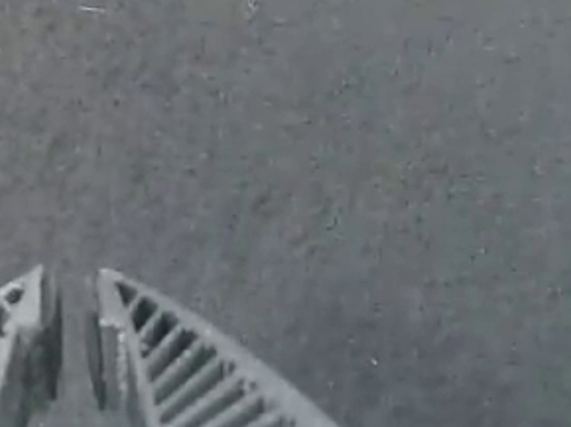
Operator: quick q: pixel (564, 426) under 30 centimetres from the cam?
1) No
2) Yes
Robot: 2
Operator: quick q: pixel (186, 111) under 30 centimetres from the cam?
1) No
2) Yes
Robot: 2
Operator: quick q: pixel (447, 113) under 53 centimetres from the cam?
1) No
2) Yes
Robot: 2
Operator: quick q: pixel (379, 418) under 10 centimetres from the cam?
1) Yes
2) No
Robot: 2
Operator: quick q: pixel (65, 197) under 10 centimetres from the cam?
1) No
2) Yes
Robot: 1
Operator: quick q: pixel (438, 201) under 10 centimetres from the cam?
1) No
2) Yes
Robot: 1
